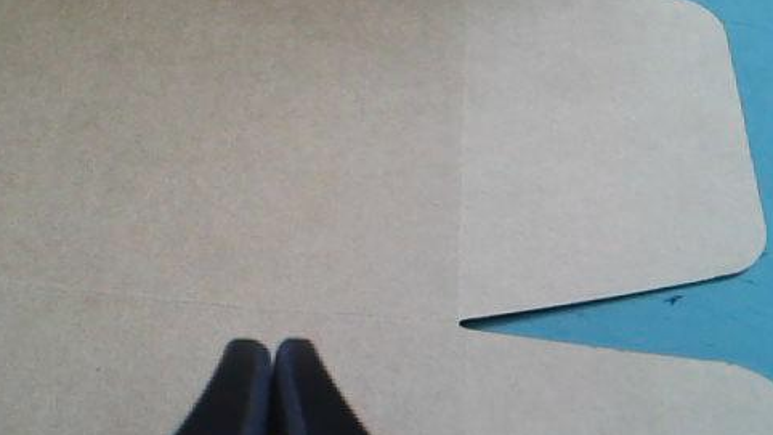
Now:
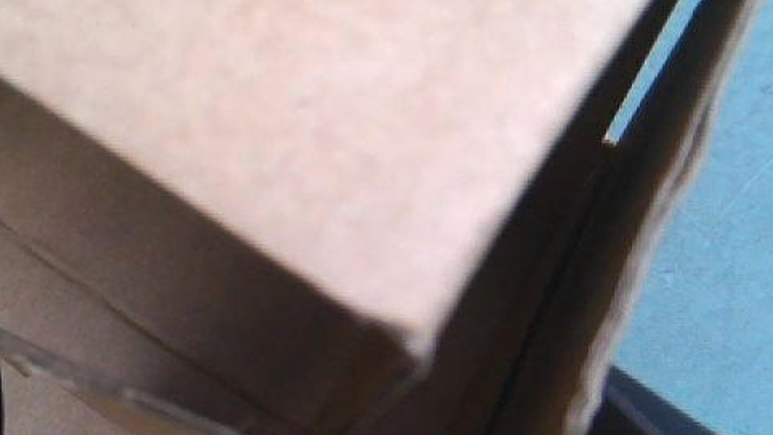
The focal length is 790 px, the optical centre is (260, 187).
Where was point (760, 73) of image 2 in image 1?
out of view
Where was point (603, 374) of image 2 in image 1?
on the gripper
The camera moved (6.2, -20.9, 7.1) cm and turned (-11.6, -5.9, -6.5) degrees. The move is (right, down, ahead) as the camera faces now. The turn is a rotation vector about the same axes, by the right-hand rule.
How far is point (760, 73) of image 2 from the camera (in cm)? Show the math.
Same point in image 1: out of view, so can't triangulate
Depth ≈ 26.2 cm
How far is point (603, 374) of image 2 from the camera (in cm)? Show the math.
Same point in image 1: it moves with the camera, so can't triangulate
Depth ≈ 10.8 cm
